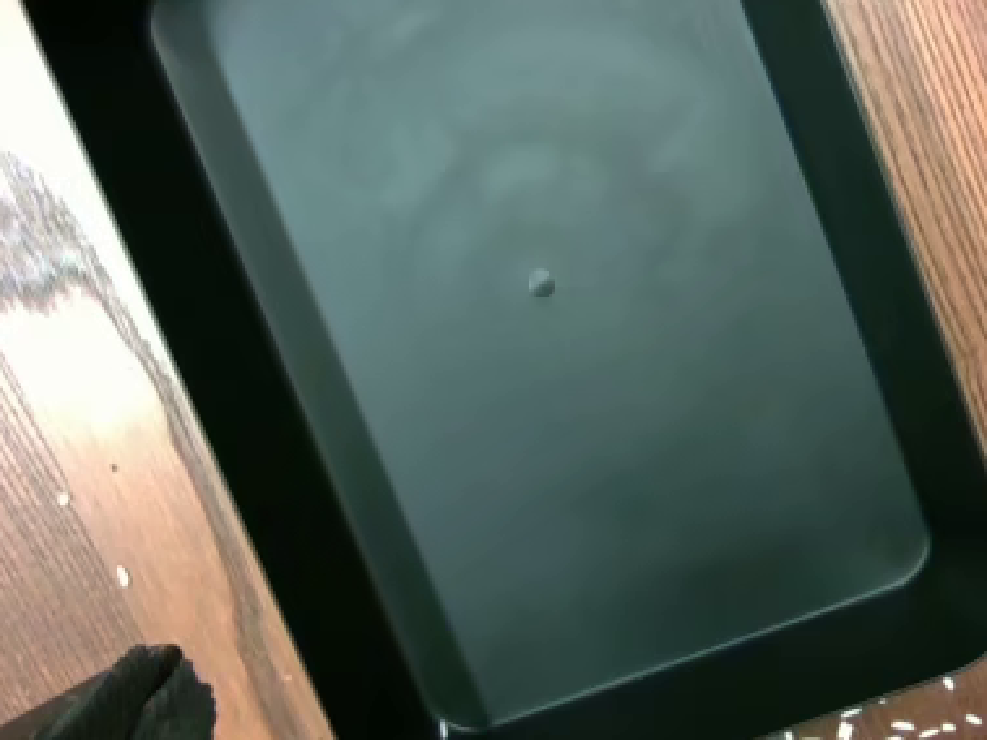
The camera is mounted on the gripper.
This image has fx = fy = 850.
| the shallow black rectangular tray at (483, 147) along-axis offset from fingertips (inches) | 7.4 |
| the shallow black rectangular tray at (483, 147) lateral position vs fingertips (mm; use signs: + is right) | -39 |
